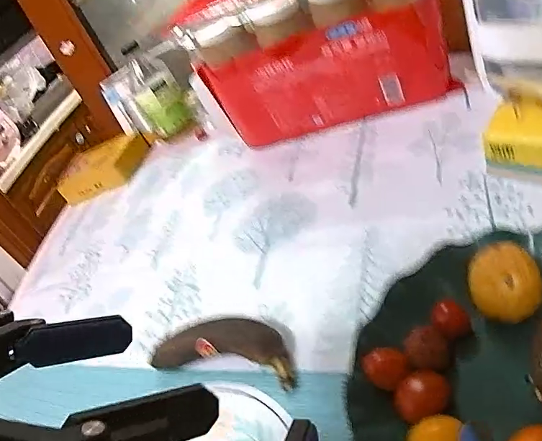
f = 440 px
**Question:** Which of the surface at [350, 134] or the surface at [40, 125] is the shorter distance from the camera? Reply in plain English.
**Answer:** the surface at [350, 134]

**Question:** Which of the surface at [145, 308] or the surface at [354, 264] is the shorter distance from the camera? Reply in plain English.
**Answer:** the surface at [354, 264]

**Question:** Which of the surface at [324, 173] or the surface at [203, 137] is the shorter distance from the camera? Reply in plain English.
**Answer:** the surface at [324, 173]

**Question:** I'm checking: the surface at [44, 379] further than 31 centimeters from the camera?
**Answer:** Yes

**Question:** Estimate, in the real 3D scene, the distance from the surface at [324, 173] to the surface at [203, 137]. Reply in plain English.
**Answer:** Close to 29.3 centimeters.

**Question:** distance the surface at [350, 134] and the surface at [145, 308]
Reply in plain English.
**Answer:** Around 31.6 centimeters.

